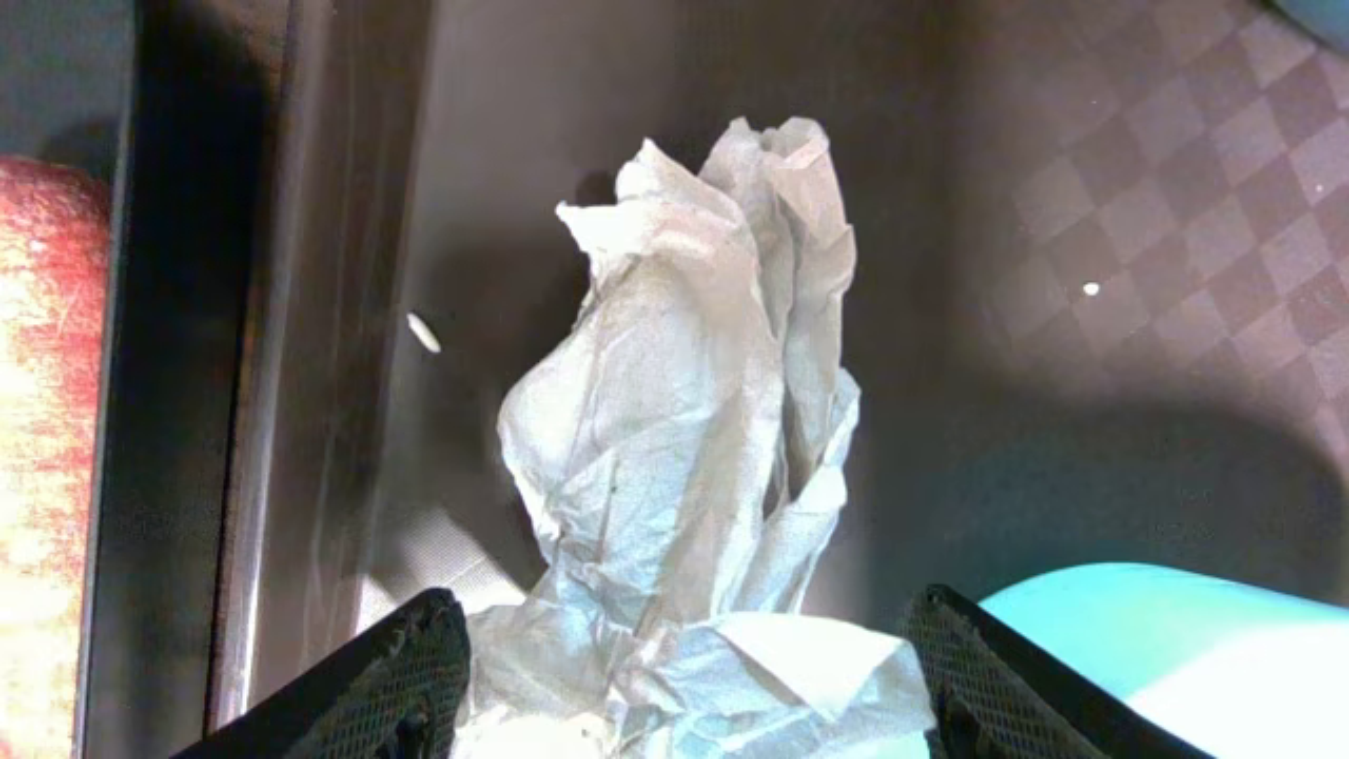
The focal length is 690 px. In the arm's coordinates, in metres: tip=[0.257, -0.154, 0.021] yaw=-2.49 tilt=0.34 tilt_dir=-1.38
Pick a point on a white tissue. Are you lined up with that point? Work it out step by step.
White tissue: pixel (681, 418)
Where the gripper would land: (672, 623)
Error right in the image ≈ 0.002 m
Error up in the image ≈ 0.029 m
Image right, in the arm's axes = (cos(yaw), sin(yaw)) = (cos(-2.49), sin(-2.49)) = (-0.795, -0.606)
Image up, in the arm's axes = (-sin(yaw), cos(yaw)) = (0.606, -0.795)
Move = error right · image right + error up · image up = 0.002 · (-0.795, -0.606) + 0.029 · (0.606, -0.795) = (0.016, -0.024) m
Goal = tip + move = (0.257, -0.154) + (0.016, -0.024) = (0.273, -0.178) m
Length of the move = √(0.016² + (-0.024)²) = 0.029 m
Lined up (within 0.02 m)? 0.029 ≥ 0.02, so no
